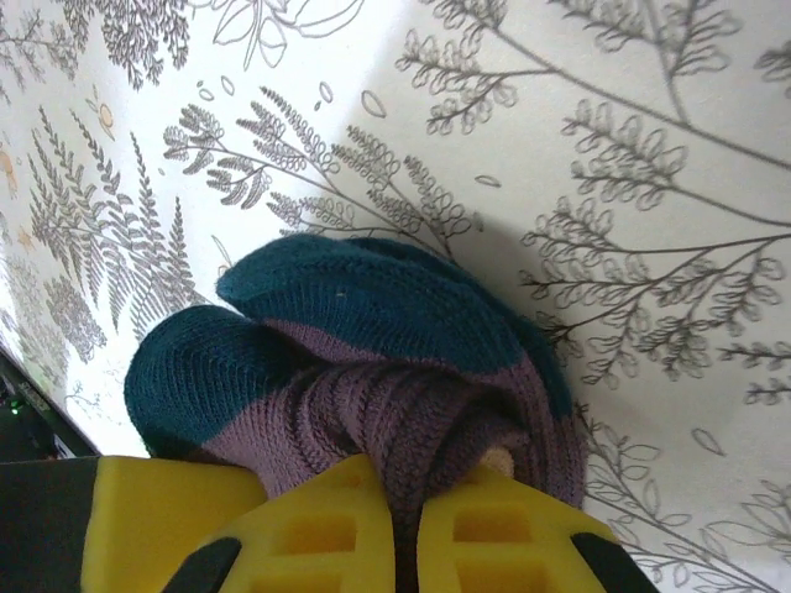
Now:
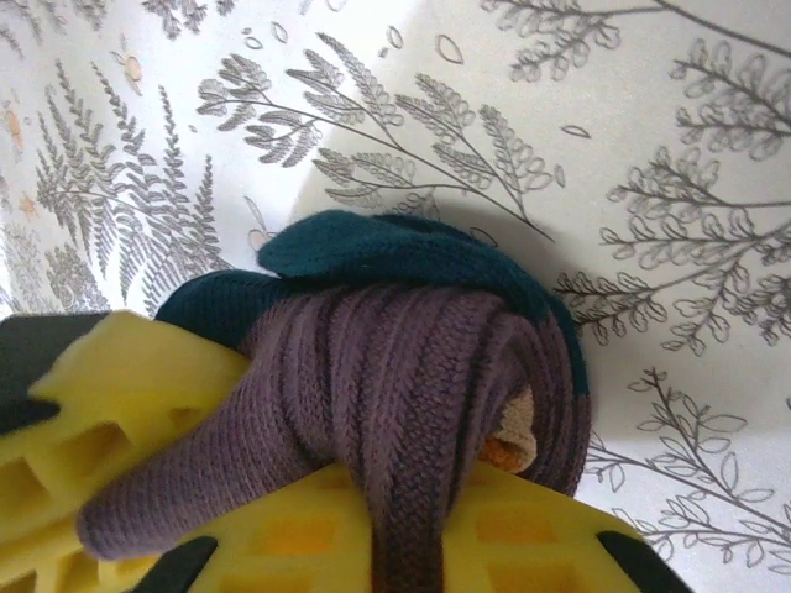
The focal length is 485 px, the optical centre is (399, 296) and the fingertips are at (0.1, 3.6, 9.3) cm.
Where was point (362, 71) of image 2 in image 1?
[300, 122]
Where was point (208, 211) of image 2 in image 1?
[181, 248]
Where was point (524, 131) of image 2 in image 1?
[444, 180]
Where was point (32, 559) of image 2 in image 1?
out of view
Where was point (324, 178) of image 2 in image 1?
[277, 220]
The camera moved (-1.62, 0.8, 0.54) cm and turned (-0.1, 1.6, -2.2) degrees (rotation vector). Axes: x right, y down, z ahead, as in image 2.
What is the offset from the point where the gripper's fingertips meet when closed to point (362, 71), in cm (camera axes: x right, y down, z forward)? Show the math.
Match in image 1: (300, 122)
Lens distortion: small
With the camera's turn undone = (300, 122) rotated by (0.1, -1.6, 2.2) degrees = (293, 116)
Disparity in x = 293 − 362 = -69 px
Pixels from centre = 293 − 399 = -106 px
Depth = (focal length × move right − pixels from centre × move ahead) / disparity = (485 × (-1.62) − (-106) × 0.54) / (-69) = (-785.7 − (-57.24)) / (-69) = -728.46 / (-69) = 10.6 cm
Right of the camera = (x − centre x) × depth / focal length = (362 − 399) × 10.6 / 485 = -0.8 cm
Down from the camera = (y − centre y) × depth / focal length = (71 − 296) × 10.6 / 485 = -4.9 cm
Offset = (right, down, depth) − fingertips = (-0.8, -4.9, 10.6) − (0.1, 3.6, 9.3) = (-0.9, -8.5, 1.3) cm
Is that point where the fingertips would close? no
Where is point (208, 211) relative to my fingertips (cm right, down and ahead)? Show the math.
Match in image 1: (181, 248)
Lens distortion: small
With the camera's turn undone = (181, 248) rotated by (0.1, -1.6, 2.2) degrees = (167, 238)
Disparity in x = 167 − 208 = -41 px
Pixels from centre = 167 − 399 = -232 px
Depth = (focal length × move right − pixels from centre × move ahead) / disparity = (485 × (-1.62) − (-232) × 0.54) / (-41) = (-785.7 − (-125.28)) / (-41) = -660.42 / (-41) = 16.1 cm
Right of the camera = (x − centre x) × depth / focal length = (208 − 399) × 16.1 / 485 = -6.3 cm
Down from the camera = (y − centre y) × depth / focal length = (211 − 296) × 16.1 / 485 = -2.8 cm
Offset = (right, down, depth) − fingertips = (-6.3, -2.8, 16.1) − (0.1, 3.6, 9.3) = (-6.4, -6.4, 6.8) cm
Is that point where the fingertips would close? no
